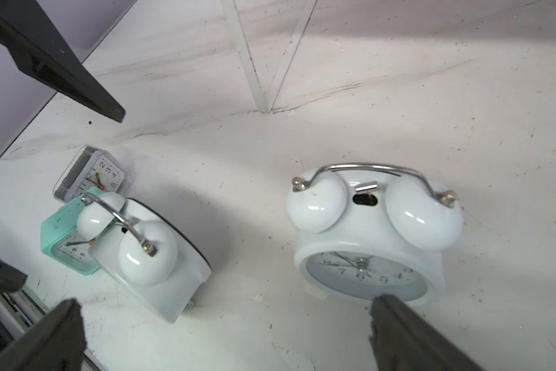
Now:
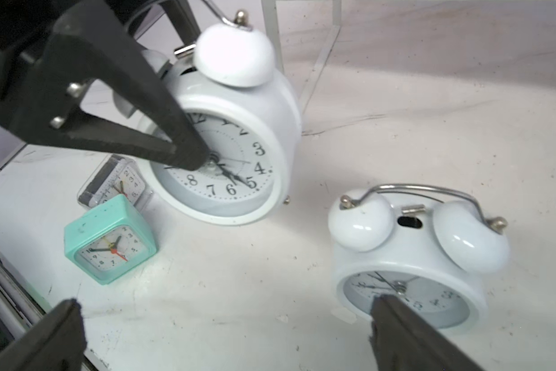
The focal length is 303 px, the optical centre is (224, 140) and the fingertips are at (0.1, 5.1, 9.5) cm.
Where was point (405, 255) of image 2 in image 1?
[360, 234]
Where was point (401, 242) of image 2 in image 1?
[355, 221]
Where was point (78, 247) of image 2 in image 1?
[53, 243]
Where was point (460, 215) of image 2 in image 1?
[411, 191]
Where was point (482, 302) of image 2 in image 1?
[439, 276]
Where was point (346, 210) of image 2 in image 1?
[298, 191]
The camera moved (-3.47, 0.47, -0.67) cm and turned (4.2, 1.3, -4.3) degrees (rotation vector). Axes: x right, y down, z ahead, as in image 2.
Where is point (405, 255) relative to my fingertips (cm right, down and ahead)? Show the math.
Match in image 1: (360, 234)
Lens distortion: small
Corrected for the turn = (360, 234) rotated by (-4.2, -1.3, 4.3) degrees = (347, 268)
Shift in x = 347 - 405 = -58 px
Pixels from centre = 347 - 224 = 123 px
Depth = (focal length * move right - pixels from centre * move ahead) / shift = (303 * (-3.47) - 123 * (-0.67)) / (-58) = (-1051.41 - (-82.41)) / (-58) = -969 / (-58) = 16.7 cm
Right of the camera: about 10.0 cm
Down from the camera: about 5.9 cm
Offset = (right, down, depth) - fingertips = (10.0, 5.9, 16.7) - (0.1, 5.1, 9.5) = (9.9, 0.8, 7.2) cm
If I closed now, would that point be between the fingertips? no
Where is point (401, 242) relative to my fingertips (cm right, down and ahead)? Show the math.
Match in image 1: (355, 221)
Lens distortion: small
Corrected for the turn = (355, 221) rotated by (-4.2, -1.3, 4.3) degrees = (343, 254)
Shift in x = 343 - 401 = -58 px
Pixels from centre = 343 - 224 = 119 px
Depth = (focal length * move right - pixels from centre * move ahead) / shift = (303 * (-3.47) - 119 * (-0.67)) / (-58) = (-1051.41 - (-79.73)) / (-58) = -971.68 / (-58) = 16.8 cm
Right of the camera: about 9.9 cm
Down from the camera: about 5.3 cm
Offset = (right, down, depth) - fingertips = (9.9, 5.3, 16.8) - (0.1, 5.1, 9.5) = (9.8, 0.2, 7.3) cm
If I closed now, would that point be between the fingertips? no
